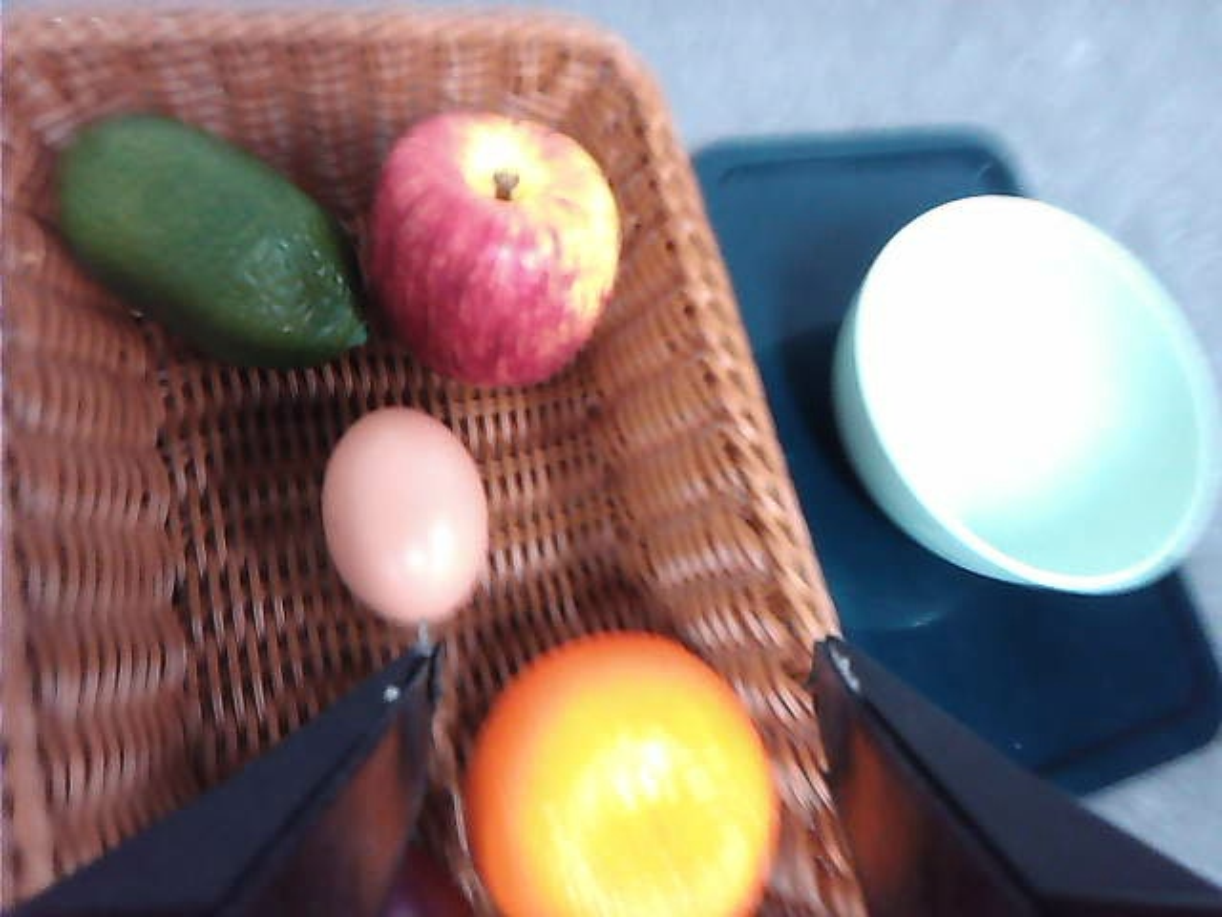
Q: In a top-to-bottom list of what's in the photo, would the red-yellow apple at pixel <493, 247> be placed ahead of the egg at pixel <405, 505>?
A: yes
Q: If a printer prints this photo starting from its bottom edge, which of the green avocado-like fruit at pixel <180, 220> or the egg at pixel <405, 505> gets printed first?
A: the egg
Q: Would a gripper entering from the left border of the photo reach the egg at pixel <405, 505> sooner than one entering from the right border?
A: yes
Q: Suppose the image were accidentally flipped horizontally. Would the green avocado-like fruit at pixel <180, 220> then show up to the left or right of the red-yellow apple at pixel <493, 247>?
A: right
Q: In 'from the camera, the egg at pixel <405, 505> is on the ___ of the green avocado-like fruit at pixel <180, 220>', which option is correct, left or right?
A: right
